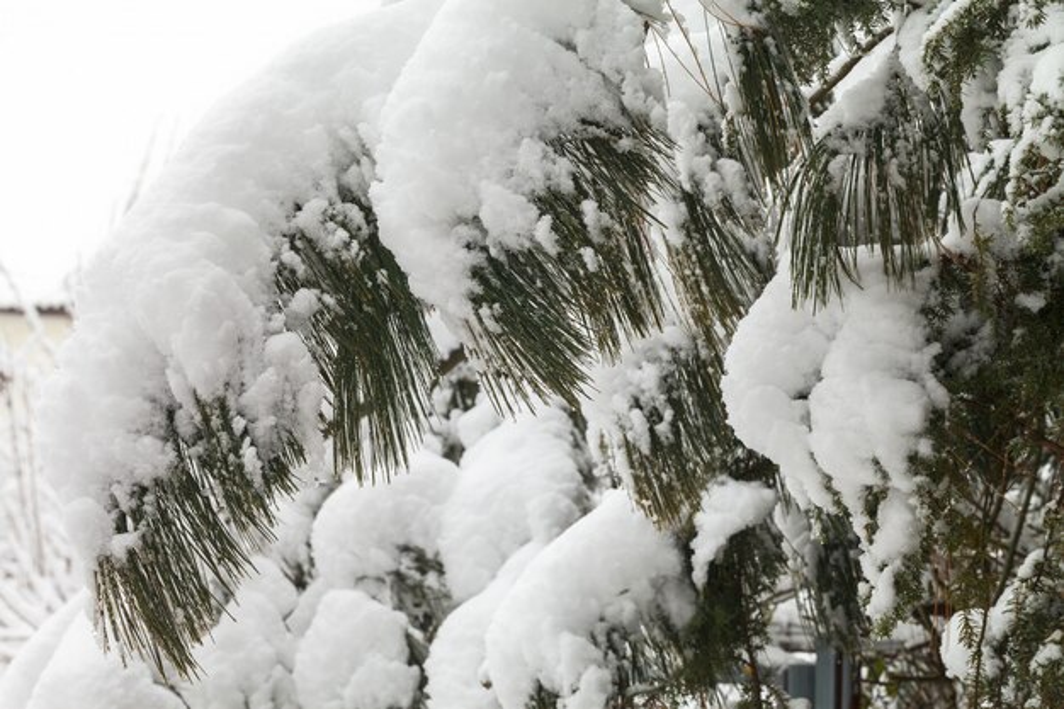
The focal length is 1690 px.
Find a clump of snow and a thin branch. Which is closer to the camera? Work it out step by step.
Clump of snow: at (842, 403), depth ≈ 130.3 cm
Thin branch: at (847, 68), depth ≈ 162.5 cm
Compare the depths: 130.3 < 162.5
Closer: clump of snow
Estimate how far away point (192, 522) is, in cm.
130.5
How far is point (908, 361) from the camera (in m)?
1.301
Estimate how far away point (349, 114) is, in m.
1.378
